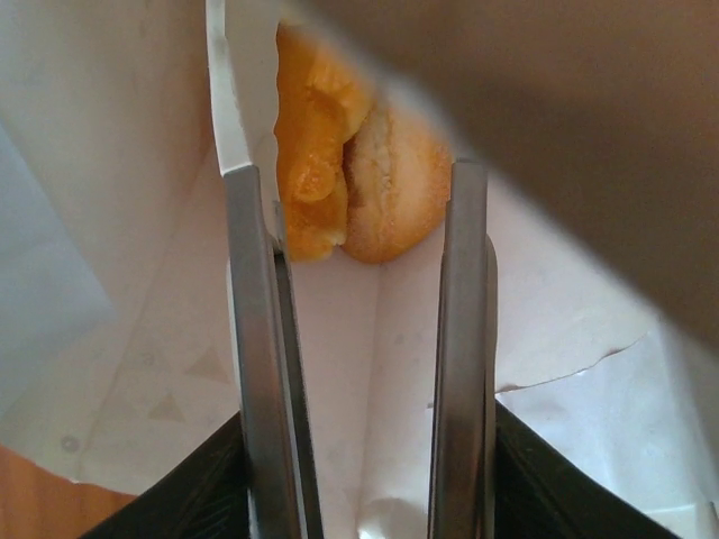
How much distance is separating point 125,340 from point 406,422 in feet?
0.382

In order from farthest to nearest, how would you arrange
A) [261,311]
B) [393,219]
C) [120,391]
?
1. [393,219]
2. [120,391]
3. [261,311]

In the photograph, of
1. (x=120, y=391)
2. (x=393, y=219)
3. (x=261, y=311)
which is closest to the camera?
(x=261, y=311)

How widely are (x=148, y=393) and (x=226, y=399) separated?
2.6 cm

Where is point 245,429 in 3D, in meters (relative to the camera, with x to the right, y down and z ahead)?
(-0.020, 0.026, 0.074)

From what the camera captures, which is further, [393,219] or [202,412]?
[393,219]

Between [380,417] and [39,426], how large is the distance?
0.424 feet

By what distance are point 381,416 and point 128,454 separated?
0.106m

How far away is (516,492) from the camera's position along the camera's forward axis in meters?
0.066

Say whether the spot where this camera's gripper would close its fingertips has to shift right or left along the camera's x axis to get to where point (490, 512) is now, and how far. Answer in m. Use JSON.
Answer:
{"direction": "right", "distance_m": 0.019}

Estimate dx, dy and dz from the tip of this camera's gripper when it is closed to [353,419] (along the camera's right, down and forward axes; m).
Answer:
(-0.006, 0.035, 0.104)

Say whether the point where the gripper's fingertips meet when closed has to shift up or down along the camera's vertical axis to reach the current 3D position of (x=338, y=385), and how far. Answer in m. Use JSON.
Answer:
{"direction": "down", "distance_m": 0.020}

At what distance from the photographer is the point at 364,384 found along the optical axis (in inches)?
8.30

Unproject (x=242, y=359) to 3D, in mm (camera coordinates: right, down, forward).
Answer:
(-21, 15, 77)

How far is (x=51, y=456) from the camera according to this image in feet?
0.377

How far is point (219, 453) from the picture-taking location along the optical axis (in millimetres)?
67

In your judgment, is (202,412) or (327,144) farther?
(327,144)

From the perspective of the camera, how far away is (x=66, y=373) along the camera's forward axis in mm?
124

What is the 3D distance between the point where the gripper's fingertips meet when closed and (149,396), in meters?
0.086

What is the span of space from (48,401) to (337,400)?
0.113 metres

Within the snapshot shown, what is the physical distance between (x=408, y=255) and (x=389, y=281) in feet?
0.057

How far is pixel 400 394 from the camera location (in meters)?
0.199

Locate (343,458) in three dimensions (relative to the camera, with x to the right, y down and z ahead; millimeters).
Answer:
(-8, 80, 190)

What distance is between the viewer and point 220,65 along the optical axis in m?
0.081

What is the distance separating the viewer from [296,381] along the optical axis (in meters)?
0.081

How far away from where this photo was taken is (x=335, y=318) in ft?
0.716
